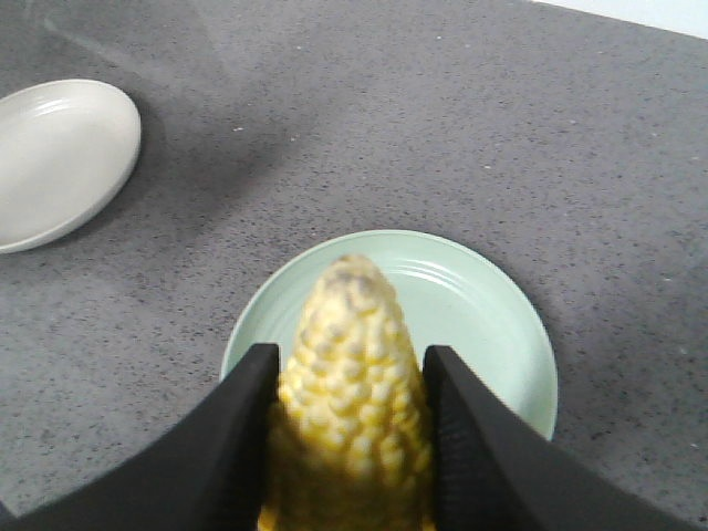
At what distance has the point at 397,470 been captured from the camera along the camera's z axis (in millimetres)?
93

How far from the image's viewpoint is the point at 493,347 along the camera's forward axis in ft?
1.11

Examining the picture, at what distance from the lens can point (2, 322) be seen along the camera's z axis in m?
0.41

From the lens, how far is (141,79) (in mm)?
559

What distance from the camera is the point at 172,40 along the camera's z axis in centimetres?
59.3

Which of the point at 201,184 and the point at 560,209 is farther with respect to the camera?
the point at 201,184

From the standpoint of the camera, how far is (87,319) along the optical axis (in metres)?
0.40

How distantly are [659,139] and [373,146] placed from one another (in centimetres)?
22.4

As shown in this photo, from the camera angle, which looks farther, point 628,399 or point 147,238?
point 147,238

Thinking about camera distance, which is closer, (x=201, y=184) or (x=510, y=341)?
(x=510, y=341)

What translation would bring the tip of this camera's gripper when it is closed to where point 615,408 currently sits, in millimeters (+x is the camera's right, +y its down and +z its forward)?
(153, 65, 197)

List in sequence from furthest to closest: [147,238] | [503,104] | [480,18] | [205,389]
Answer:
[480,18], [503,104], [147,238], [205,389]

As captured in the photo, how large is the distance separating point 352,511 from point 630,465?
27.0cm

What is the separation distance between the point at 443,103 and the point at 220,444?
17.47 inches

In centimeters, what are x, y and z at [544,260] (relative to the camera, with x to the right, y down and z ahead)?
(13.4, 1.0, 37.8)

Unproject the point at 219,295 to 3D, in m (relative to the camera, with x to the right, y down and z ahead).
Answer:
(-0.097, 0.037, 0.399)

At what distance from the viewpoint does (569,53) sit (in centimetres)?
49.5

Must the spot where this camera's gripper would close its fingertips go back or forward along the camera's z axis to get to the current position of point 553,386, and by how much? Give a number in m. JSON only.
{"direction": "forward", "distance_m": 0.181}

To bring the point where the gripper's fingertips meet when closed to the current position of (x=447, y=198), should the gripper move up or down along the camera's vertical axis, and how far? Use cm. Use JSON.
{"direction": "up", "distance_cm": 6.6}

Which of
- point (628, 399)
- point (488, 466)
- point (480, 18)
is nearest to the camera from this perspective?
point (488, 466)

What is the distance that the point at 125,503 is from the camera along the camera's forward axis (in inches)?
2.41

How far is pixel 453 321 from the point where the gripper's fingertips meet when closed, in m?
0.24

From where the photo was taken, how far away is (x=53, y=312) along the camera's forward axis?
41.2 cm

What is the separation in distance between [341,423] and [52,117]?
545mm

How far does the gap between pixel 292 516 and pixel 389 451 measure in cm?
2.1

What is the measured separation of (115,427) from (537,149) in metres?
0.37

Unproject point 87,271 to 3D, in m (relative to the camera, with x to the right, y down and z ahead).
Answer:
(-0.207, 0.020, 0.429)
